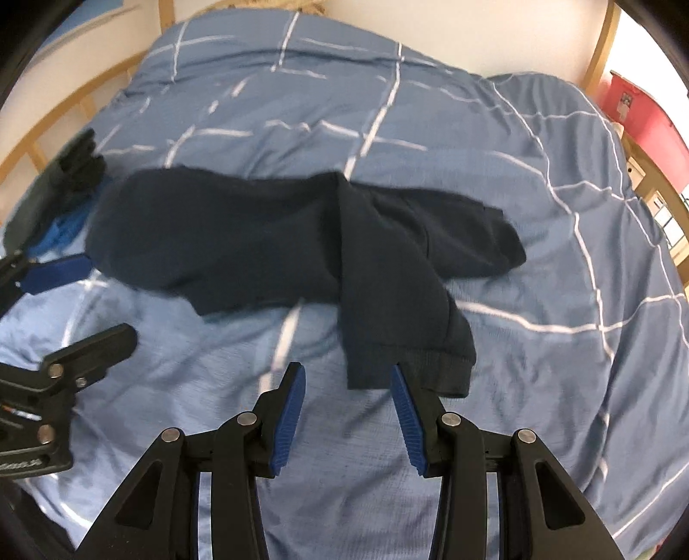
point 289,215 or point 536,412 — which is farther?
point 289,215

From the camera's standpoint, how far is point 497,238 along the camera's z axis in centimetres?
24.2

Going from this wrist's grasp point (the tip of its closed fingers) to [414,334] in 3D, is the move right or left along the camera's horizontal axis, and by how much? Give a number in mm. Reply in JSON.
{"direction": "right", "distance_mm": 45}

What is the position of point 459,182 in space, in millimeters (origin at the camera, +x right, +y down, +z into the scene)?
(145, -148, 302)

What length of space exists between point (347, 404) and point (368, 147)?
325mm

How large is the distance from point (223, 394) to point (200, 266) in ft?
0.36

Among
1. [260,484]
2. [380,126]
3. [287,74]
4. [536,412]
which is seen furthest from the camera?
[287,74]

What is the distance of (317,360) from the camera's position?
192 mm

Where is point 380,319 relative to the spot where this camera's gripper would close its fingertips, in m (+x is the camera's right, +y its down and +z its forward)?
(0.021, -0.021, 0.054)

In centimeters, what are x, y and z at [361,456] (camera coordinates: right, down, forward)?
(0.9, 10.9, 15.8)

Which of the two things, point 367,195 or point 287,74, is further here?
point 287,74

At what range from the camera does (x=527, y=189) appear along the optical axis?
30.5 cm

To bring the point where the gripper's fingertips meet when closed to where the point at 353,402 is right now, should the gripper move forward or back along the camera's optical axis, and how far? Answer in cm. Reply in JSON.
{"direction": "forward", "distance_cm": 4.8}

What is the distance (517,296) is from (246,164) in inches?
13.84

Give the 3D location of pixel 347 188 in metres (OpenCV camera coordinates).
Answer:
(0.000, -0.099, 0.228)

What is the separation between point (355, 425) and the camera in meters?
0.17

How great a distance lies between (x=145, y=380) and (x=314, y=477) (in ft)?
0.53

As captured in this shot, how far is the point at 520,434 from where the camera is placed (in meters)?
0.06

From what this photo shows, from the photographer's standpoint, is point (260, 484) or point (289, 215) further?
point (289, 215)

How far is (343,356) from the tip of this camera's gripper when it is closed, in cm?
6.5

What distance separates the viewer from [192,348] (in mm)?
194

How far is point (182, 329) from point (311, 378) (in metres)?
0.12

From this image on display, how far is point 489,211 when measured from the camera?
25.8 centimetres

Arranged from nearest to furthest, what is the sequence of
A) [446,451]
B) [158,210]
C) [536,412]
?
1. [446,451]
2. [536,412]
3. [158,210]

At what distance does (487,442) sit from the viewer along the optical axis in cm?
6.7

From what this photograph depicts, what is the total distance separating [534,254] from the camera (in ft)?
0.82

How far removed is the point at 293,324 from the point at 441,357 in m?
0.11
